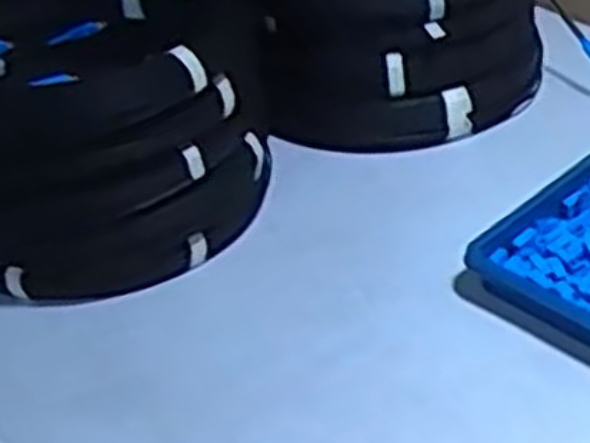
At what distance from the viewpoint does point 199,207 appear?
800mm

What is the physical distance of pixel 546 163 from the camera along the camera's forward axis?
88.2cm

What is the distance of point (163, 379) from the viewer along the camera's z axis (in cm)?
76.9

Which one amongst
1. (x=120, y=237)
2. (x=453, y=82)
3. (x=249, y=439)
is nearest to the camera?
(x=249, y=439)

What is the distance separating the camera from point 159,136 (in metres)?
0.738

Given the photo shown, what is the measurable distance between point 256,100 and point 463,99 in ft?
0.602

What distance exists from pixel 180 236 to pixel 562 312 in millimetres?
284

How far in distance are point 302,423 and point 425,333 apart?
12.2cm

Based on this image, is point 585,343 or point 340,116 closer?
point 585,343

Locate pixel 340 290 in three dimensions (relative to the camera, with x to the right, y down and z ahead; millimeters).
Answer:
(35, 53, 826)

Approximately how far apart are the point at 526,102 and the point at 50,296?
0.465m

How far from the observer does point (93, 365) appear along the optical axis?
786 mm

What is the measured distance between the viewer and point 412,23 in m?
0.904

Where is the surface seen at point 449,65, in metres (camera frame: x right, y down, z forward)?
(0.135, -0.137, 0.934)

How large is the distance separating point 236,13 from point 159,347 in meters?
0.296

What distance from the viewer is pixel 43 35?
37.40 inches

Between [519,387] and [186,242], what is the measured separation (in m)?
0.271

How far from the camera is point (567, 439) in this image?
68.0 cm

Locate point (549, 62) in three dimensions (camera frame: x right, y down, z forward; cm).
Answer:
(25.1, -15.8, 104.1)

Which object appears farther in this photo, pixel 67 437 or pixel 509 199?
pixel 509 199

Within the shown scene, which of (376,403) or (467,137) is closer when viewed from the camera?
(376,403)

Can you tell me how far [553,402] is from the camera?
2.320ft

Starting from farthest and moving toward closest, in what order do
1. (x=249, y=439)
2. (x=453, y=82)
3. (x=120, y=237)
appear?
(x=453, y=82) > (x=120, y=237) > (x=249, y=439)
